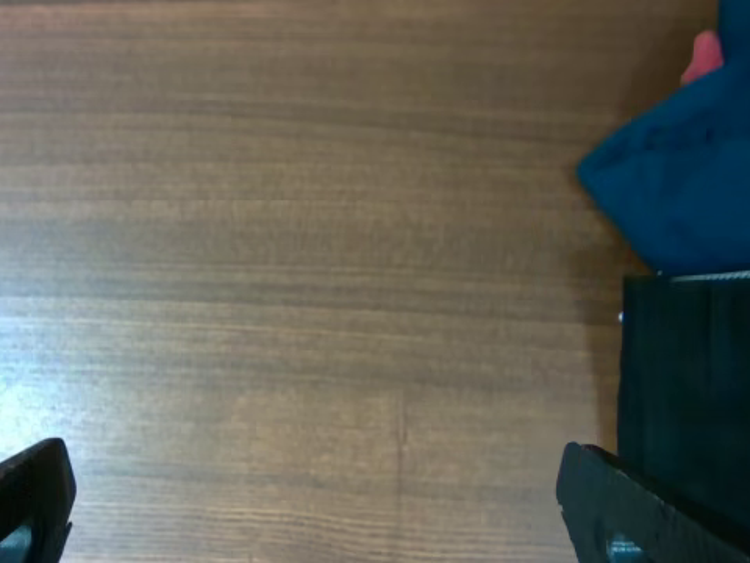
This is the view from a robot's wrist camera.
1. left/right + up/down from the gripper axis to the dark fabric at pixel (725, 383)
The alignment correction needed for the dark fabric at pixel (725, 383) in the gripper's frame is 20.1 cm right and 8.1 cm down.
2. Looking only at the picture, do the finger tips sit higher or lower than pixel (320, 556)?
The finger tips are higher in the picture.
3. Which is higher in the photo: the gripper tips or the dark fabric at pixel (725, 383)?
In the photo, the dark fabric at pixel (725, 383) appears higher than the gripper tips.
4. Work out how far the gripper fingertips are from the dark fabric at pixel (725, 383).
The dark fabric at pixel (725, 383) is 25.7 cm away.
